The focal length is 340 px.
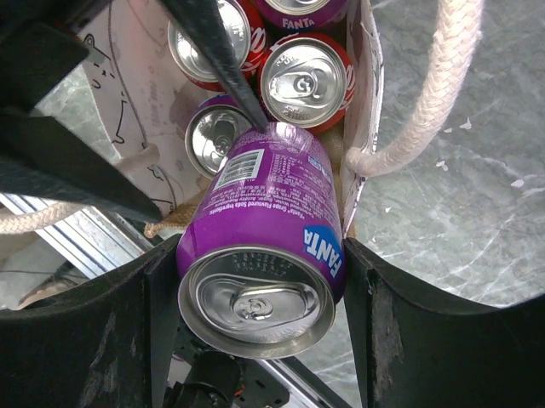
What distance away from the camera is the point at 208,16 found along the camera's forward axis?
11.6cm

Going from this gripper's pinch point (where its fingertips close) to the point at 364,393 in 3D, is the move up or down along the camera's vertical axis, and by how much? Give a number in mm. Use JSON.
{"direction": "down", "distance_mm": 46}

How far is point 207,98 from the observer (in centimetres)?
30.5

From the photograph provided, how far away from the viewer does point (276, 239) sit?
10.5 cm

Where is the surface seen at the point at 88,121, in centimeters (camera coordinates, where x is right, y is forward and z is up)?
(-20.7, 36.2, 8.7)

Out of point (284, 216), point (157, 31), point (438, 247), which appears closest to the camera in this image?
point (284, 216)

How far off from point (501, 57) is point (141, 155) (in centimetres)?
30.5

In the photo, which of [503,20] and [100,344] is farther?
[503,20]

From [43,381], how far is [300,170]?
0.108 meters

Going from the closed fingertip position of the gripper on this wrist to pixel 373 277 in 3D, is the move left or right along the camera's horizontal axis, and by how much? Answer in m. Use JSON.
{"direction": "right", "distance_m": 0.031}

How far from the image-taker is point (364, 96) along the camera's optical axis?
0.626 ft

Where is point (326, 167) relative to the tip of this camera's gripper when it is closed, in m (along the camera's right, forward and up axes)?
(0.027, 0.022, 0.034)

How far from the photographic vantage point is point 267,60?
0.205 m

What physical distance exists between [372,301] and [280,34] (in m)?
0.188

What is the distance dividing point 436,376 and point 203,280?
0.236ft

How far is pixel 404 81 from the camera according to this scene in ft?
0.995

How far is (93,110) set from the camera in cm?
35.7

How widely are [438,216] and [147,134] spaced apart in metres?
0.282

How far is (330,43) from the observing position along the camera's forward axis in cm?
20.2

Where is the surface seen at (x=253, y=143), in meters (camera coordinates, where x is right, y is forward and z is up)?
(-0.012, 0.163, 0.028)

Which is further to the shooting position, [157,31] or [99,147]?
[99,147]

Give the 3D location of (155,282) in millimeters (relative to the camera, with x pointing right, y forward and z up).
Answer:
(-36, 97, -24)

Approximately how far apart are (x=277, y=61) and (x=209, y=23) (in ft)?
0.311

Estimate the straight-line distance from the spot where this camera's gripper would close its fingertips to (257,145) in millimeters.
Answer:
45

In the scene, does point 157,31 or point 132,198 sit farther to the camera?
point 157,31

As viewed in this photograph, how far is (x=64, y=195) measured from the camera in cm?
13.2

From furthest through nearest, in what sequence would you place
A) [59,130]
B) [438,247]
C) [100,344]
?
[438,247] > [59,130] > [100,344]
